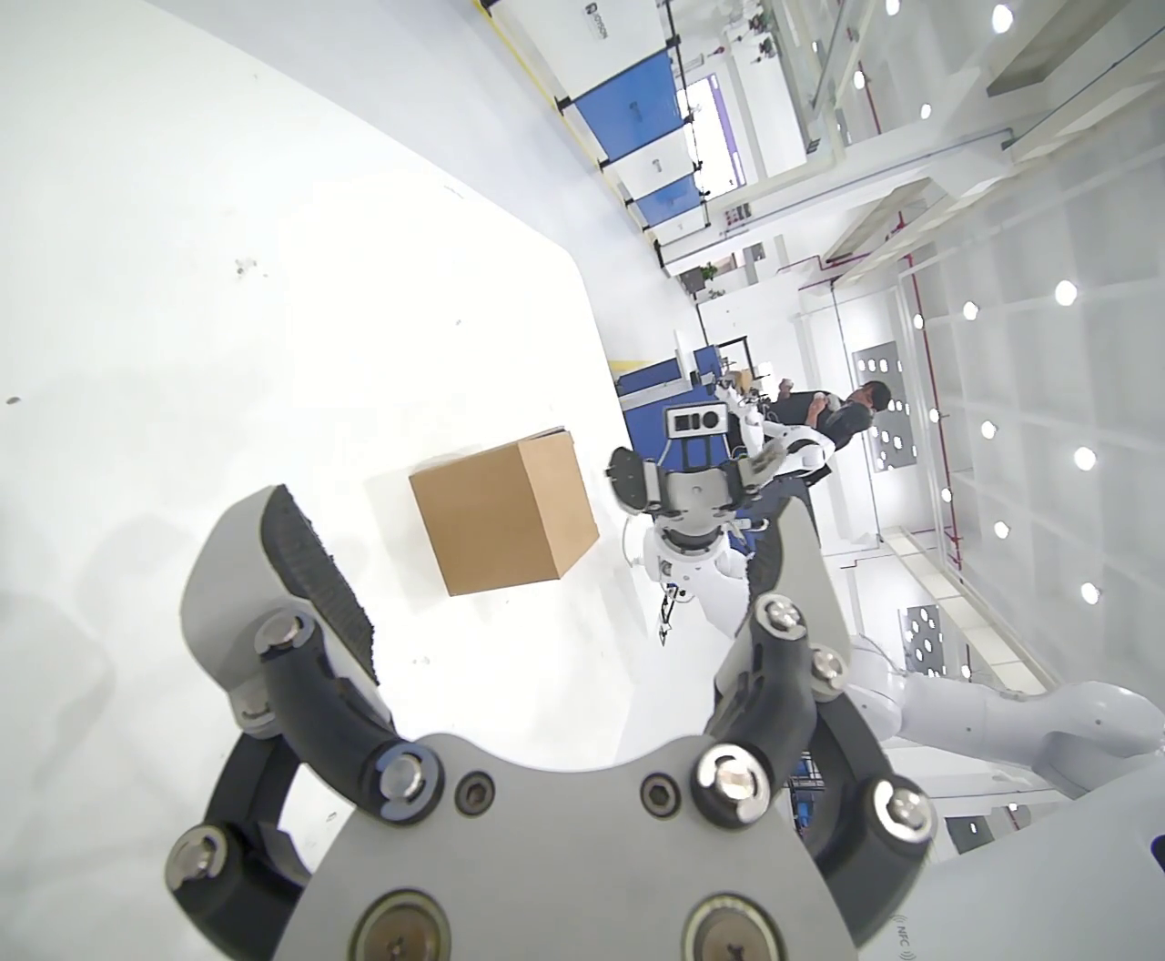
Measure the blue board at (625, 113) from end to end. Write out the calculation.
True span ≈ 76.6 cm
Edges: (592, 131), (674, 87)
Span in pixels = √((674 − 592)² + (131 − 87)²) = 93 px
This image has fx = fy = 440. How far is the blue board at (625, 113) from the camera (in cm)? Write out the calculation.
Depth = focal length × true span ÷ span in pixels = 440 × 76.6 ÷ 93 = 362.4 cm
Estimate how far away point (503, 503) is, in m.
0.254
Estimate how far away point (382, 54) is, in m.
1.673
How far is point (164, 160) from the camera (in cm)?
17.0
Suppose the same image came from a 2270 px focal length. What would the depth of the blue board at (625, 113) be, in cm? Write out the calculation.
Depth = focal length × true span ÷ span in pixels = 2270 × 76.6 ÷ 93 = 1869.7 cm
